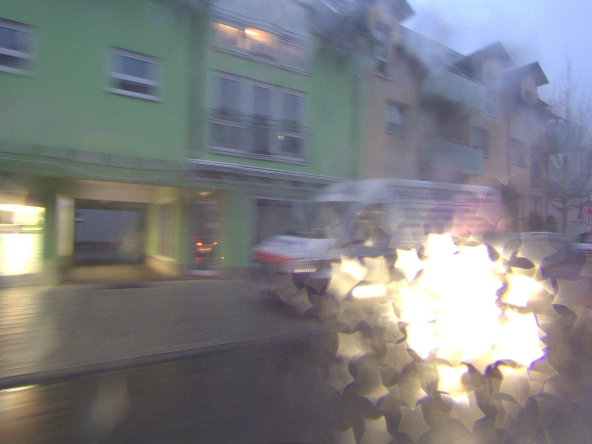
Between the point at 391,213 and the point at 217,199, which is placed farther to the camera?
the point at 217,199

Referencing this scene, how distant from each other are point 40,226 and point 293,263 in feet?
22.2

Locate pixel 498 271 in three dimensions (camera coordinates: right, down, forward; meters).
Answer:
(2.40, 0.56, 4.34)

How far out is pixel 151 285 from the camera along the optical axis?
8530 mm

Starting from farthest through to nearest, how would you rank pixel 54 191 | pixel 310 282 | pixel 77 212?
pixel 77 212
pixel 54 191
pixel 310 282

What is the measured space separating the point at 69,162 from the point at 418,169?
12.5 metres

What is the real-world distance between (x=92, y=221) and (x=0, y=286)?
796 inches

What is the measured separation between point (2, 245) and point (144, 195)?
666 centimetres

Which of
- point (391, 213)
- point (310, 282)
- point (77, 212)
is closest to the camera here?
point (310, 282)

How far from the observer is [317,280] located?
6.25 meters

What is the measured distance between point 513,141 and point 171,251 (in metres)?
18.8

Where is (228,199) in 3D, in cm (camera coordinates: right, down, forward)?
(-188, -60, 1013)

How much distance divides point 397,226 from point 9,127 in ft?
27.6

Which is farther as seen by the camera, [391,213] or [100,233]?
[100,233]

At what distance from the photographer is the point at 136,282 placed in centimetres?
877

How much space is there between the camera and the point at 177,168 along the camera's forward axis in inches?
374

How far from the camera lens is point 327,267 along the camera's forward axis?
6391 mm

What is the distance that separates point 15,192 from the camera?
8.31 m

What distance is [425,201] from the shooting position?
302 inches

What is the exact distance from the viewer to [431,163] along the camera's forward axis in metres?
14.7

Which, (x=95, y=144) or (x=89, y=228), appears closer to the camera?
(x=95, y=144)

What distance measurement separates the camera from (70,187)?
1306 centimetres

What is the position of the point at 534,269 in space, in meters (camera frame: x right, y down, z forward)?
(2.88, 0.55, 4.42)
